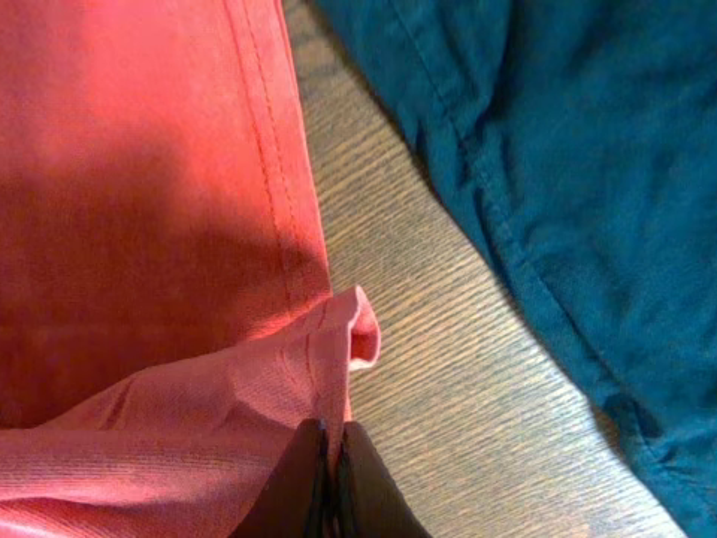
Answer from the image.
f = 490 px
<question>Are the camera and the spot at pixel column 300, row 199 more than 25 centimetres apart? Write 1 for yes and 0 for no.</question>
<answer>0</answer>
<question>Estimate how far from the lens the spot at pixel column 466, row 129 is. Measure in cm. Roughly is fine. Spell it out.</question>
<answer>Fourteen centimetres.</answer>
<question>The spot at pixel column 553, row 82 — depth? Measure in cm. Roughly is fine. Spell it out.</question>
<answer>Thirteen centimetres.</answer>
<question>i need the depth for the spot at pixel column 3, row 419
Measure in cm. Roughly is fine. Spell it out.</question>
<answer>Seventeen centimetres.</answer>
